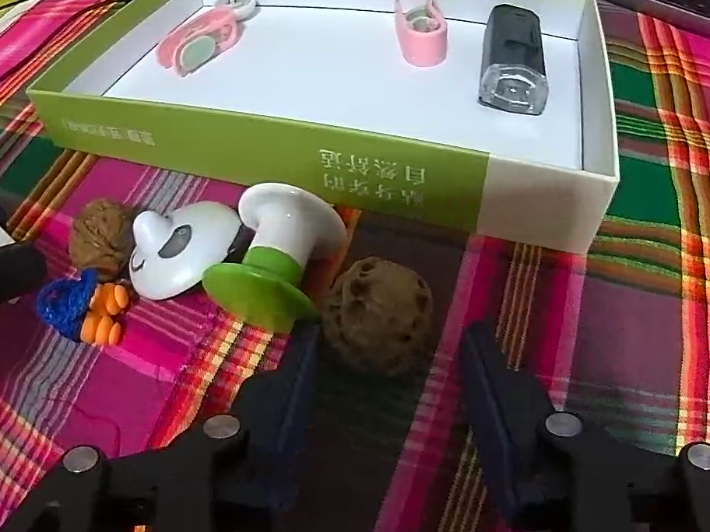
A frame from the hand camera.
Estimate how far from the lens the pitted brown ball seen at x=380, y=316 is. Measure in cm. 11.3
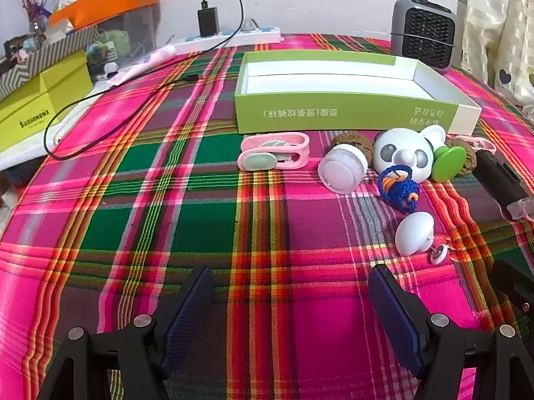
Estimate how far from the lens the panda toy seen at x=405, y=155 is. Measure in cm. 15.5
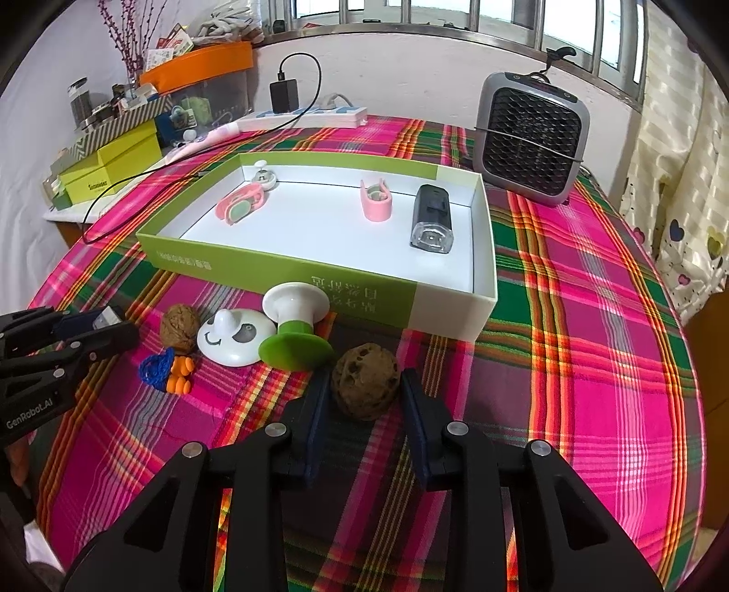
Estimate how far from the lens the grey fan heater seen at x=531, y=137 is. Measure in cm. 19.7
